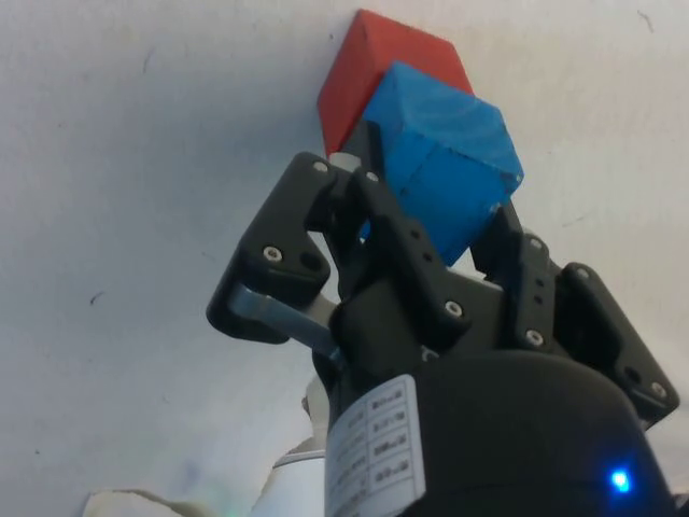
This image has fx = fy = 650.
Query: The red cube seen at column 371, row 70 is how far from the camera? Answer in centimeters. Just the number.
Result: 25.5
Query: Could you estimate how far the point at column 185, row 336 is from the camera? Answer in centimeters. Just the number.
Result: 44.4
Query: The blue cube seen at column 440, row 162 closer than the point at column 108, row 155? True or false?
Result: True.
